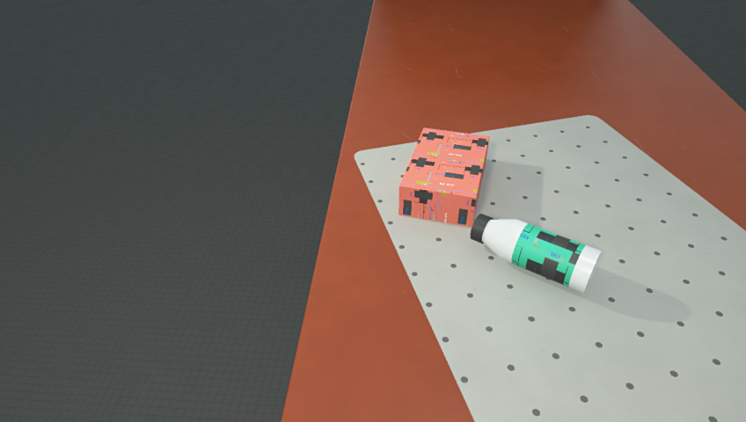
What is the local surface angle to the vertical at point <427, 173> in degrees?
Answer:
90
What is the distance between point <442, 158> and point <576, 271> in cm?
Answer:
21.2
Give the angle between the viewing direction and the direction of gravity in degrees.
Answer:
52
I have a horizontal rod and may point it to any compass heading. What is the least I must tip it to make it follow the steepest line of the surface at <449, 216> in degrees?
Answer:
90
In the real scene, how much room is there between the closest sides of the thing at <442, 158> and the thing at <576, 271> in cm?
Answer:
1.4
